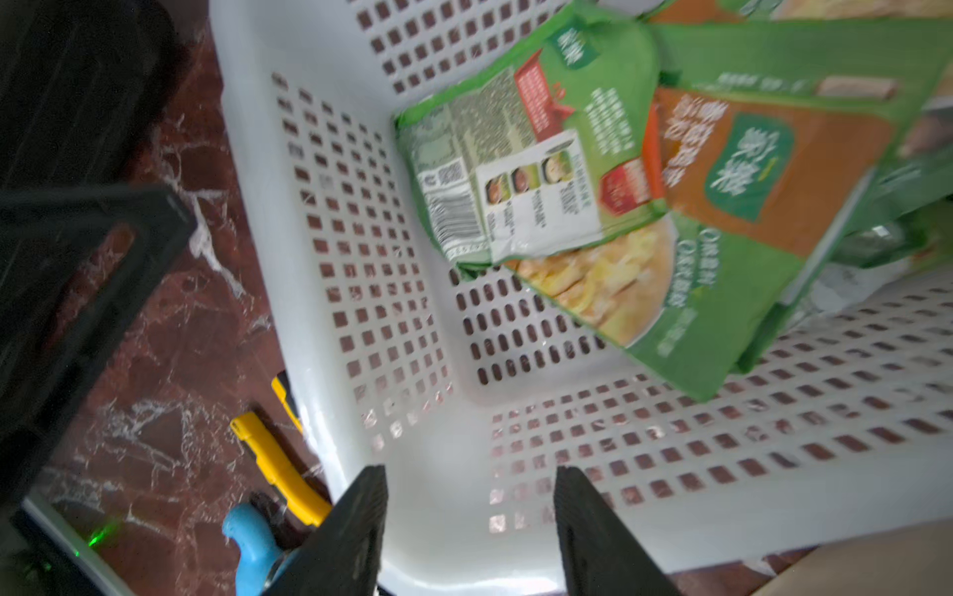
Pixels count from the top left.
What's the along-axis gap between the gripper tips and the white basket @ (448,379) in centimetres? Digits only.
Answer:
10.0
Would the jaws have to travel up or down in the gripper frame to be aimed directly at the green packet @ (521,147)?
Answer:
up
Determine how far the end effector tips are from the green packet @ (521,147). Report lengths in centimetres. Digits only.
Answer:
16.8
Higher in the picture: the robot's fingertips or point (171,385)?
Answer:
point (171,385)
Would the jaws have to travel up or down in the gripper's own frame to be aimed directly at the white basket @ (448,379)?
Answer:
down
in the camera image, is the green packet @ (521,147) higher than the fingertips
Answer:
yes
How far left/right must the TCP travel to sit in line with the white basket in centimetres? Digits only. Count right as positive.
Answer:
-1.4
